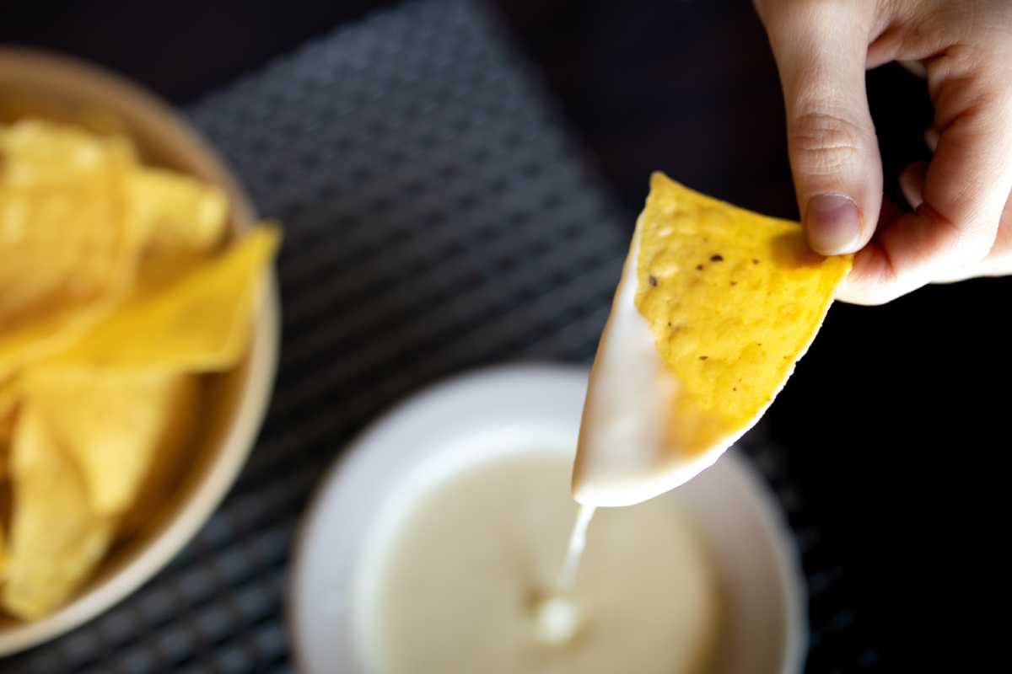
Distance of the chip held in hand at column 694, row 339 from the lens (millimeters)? 313 millimeters
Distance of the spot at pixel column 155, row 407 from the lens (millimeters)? 432 millimeters
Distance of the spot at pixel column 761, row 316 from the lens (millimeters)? 313 millimeters
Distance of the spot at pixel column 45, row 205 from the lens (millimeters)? 440 millimeters
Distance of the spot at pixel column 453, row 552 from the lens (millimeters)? 440 millimeters
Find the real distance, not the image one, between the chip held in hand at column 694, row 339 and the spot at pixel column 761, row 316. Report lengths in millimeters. 15 millimeters
